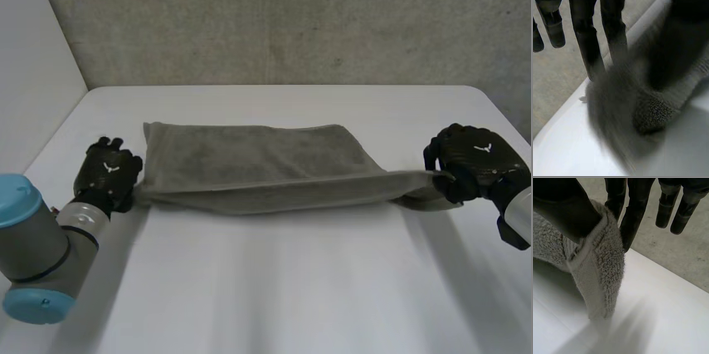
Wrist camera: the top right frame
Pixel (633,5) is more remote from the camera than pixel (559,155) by 31.8 cm.
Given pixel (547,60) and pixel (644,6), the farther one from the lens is pixel (644,6).
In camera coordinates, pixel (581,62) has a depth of 62.3 cm.
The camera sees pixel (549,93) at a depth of 60.0 cm.
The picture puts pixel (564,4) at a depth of 56.8 cm.
